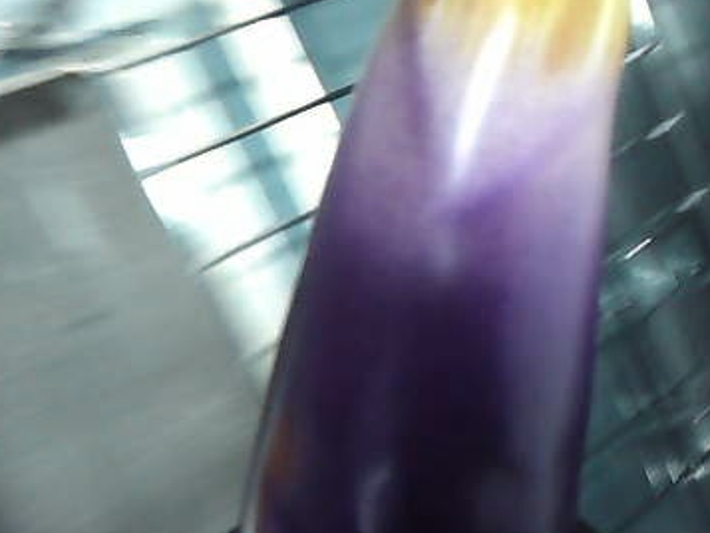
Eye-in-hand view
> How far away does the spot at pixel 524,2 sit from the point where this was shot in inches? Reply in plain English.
I'd estimate 3.5 inches.
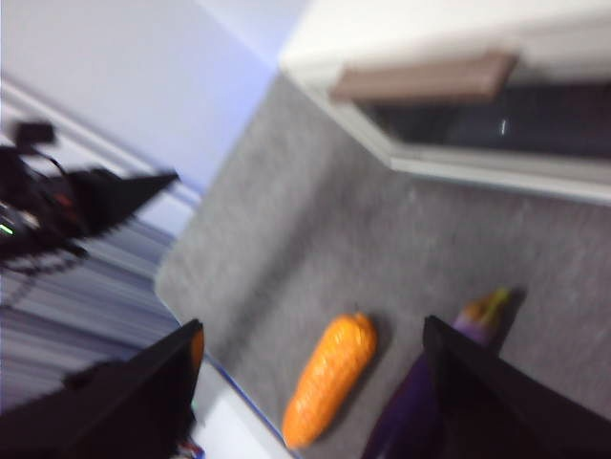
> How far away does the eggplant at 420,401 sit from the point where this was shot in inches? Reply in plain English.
I'd estimate 12.9 inches.
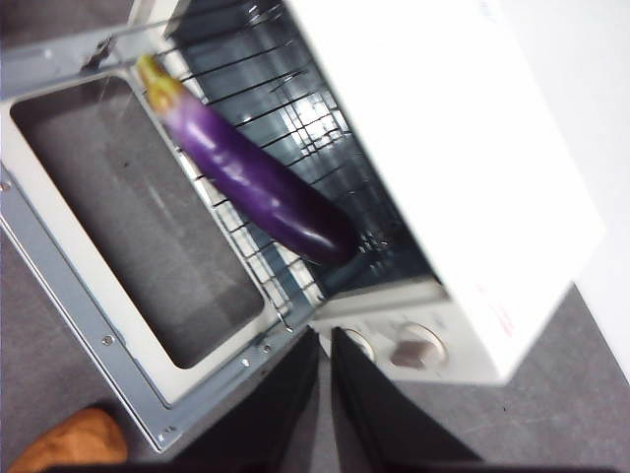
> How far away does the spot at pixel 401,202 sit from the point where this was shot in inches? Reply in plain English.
I'd estimate 10.2 inches.
